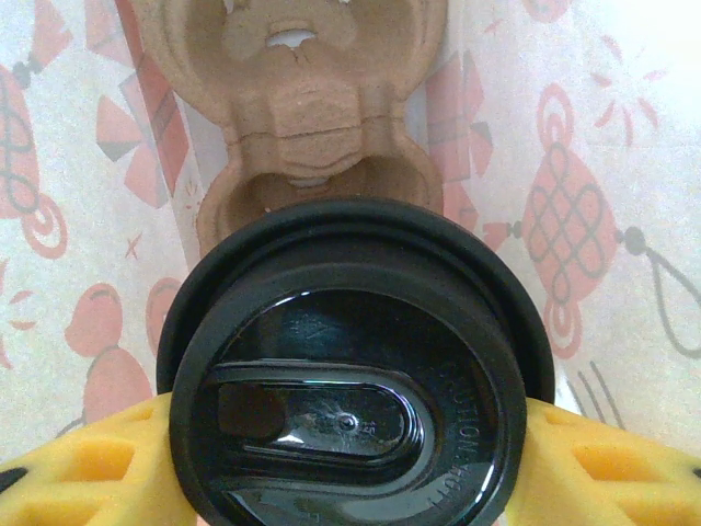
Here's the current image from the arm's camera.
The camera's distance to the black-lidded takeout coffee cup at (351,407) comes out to 8.1 cm.
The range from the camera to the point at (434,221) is 8.3 cm.
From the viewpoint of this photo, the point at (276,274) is 7.3 cm away.
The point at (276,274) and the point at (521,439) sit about 5.4 cm from each other.
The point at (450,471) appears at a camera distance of 7.9 cm.
